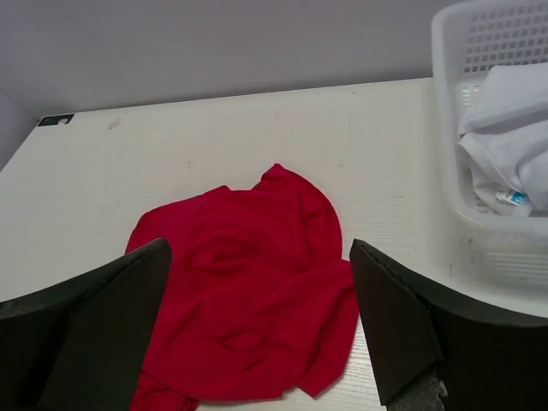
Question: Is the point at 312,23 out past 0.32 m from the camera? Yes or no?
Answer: yes

